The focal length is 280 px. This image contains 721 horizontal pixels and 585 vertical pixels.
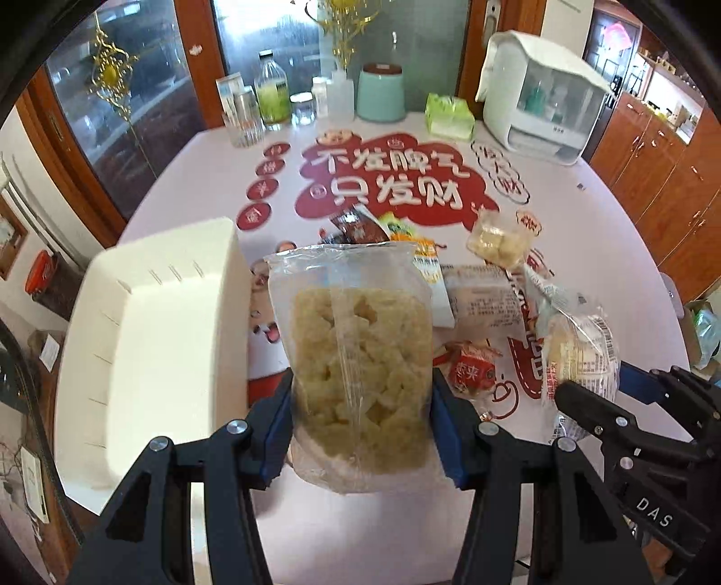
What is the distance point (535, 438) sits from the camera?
0.22 m

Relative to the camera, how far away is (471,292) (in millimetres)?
256

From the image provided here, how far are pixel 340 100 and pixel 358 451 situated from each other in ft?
2.05

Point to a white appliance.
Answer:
[541, 99]

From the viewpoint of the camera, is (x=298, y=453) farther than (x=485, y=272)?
No

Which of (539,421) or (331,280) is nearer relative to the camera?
(331,280)

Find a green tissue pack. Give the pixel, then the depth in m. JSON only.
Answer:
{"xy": [449, 117], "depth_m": 0.451}

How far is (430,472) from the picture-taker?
95 mm

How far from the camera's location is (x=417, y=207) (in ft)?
1.23

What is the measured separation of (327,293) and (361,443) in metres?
0.06

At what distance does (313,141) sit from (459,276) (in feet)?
1.33

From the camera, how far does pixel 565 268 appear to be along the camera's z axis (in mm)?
327

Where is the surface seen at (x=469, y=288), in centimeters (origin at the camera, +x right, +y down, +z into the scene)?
(10.9, -1.7, 25.9)

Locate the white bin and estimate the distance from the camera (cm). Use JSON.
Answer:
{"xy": [149, 342], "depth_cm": 27.3}

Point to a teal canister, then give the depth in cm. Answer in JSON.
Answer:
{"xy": [381, 92], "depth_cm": 45.1}

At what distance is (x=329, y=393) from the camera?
0.307 feet

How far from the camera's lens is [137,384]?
246mm

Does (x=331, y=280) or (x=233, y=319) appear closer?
(x=331, y=280)

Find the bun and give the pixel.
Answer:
(581, 356)

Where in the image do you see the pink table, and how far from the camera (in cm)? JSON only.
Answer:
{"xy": [586, 216], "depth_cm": 39.1}

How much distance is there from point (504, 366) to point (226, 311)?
28.0cm

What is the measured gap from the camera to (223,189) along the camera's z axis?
40.8 centimetres

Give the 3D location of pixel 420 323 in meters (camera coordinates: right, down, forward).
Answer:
(0.024, 0.007, 0.105)
